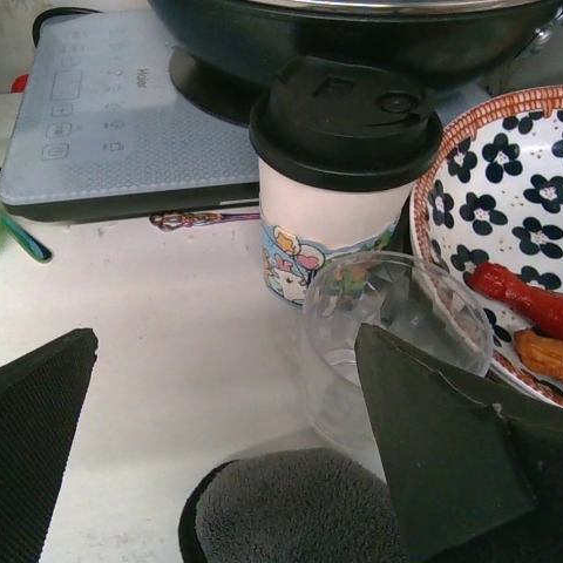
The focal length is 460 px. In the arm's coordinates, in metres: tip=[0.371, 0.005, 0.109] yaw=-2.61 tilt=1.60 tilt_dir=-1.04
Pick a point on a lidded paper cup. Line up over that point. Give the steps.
Lidded paper cup: at (345, 176)
Spot straight below the gripper: (220, 459)
Offset right in the image ≈ 0.055 m
Offset up in the image ≈ 0.074 m
Image right, in the arm's axes = (cos(yaw), sin(yaw)) = (cos(-2.61), sin(-2.61)) = (-0.862, -0.507)
Image up, in the arm's axes = (-sin(yaw), cos(yaw)) = (0.507, -0.862)
Move = offset right · image right + offset up · image up = 0.055 · (-0.862, -0.507) + 0.074 · (0.507, -0.862) = (-0.010, -0.092) m
New position = tip + move = (0.371, 0.005) + (-0.010, -0.092) = (0.361, -0.087) m
Length of the move = √((-0.010)² + (-0.092)²) = 0.093 m
Lined up before moving (within 0.02 m)? 0.093 ≥ 0.02, so no
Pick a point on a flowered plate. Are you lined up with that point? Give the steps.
Flowered plate: at (538, 235)
Spot straight below the gripper: (220, 459)
Offset right in the image ≈ 0.187 m
Offset up in the image ≈ 0.115 m
Image right, in the arm's axes = (cos(yaw), sin(yaw)) = (cos(-2.61), sin(-2.61)) = (-0.862, -0.507)
Image up, in the arm's axes = (-sin(yaw), cos(yaw)) = (0.507, -0.862)
Move = offset right · image right + offset up · image up = 0.187 · (-0.862, -0.507) + 0.115 · (0.507, -0.862) = (-0.103, -0.194) m
New position = tip + move = (0.371, 0.005) + (-0.103, -0.194) = (0.268, -0.189) m
Length of the move = √((-0.103)² + (-0.194)²) = 0.220 m
Lined up (within 0.02 m)? 0.220 ≥ 0.02, so no
